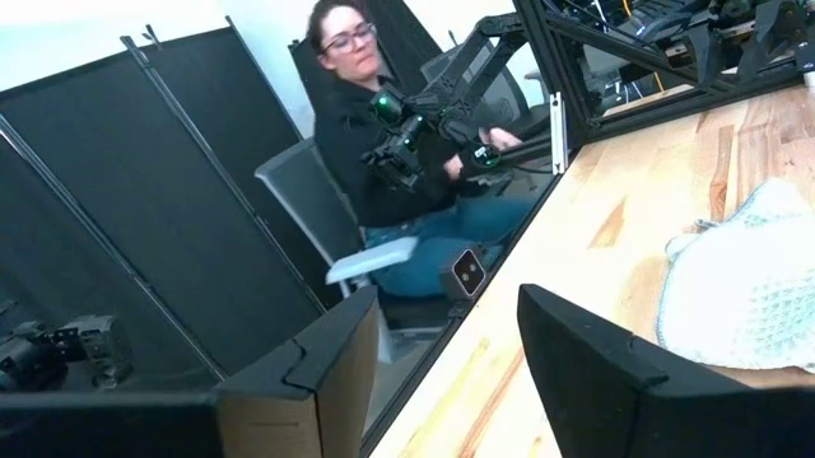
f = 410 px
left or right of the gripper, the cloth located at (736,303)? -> right
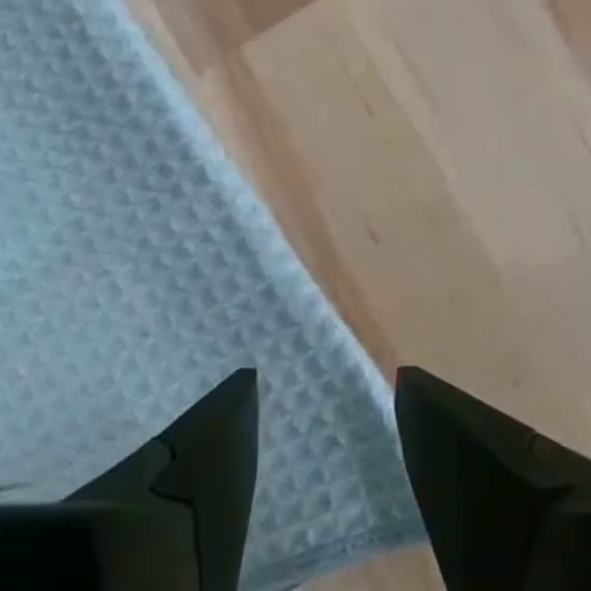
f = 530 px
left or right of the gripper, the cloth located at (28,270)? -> left
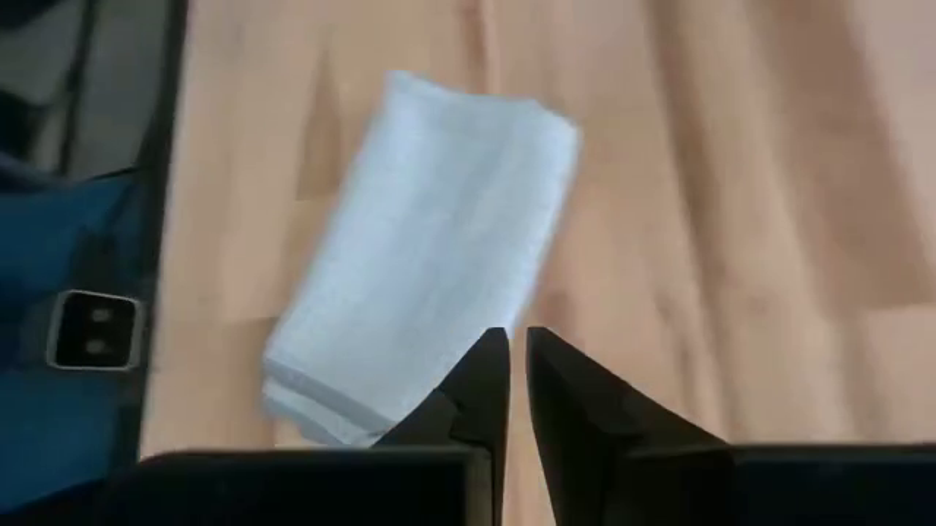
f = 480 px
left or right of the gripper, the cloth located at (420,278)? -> left
